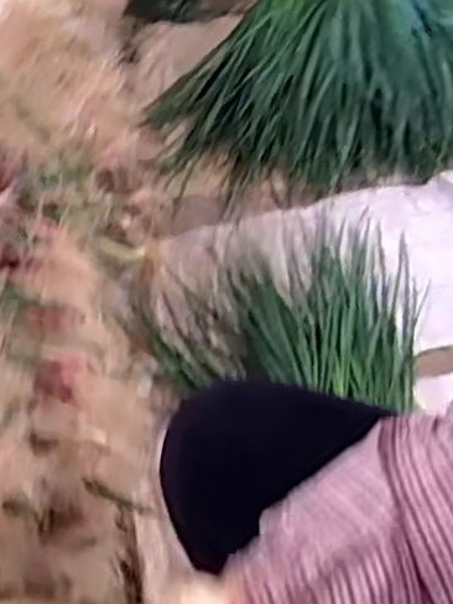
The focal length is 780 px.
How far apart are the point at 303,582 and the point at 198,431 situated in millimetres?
160

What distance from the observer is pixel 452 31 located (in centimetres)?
127.5

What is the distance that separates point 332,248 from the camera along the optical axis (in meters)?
1.182

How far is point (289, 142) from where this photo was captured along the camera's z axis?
1297mm

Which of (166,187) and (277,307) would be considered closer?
(277,307)

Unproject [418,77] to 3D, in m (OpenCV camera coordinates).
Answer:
(0.316, -0.368, 1.229)

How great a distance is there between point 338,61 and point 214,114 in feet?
0.768

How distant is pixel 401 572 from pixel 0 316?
1.009 feet

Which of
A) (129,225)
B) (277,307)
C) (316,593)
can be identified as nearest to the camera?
(316,593)

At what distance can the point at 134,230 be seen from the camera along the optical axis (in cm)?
94.0

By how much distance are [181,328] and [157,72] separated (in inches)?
21.81

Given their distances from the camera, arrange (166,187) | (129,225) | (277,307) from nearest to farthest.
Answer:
(129,225) → (277,307) → (166,187)

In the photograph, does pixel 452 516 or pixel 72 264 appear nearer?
pixel 452 516

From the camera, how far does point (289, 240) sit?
47.20 inches

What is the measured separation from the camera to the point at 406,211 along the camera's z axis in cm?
120.8

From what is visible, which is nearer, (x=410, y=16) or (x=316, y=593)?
(x=316, y=593)

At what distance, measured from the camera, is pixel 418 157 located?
4.048 feet

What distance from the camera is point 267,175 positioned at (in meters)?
1.276

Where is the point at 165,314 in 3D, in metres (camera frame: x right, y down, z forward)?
(-0.086, 0.015, 1.123)

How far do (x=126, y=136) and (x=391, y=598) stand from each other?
648 mm

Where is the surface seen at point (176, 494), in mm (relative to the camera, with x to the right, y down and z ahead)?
(-32, 124, 534)

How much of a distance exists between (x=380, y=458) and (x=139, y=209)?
56.6 cm

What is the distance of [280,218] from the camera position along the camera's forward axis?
1210mm
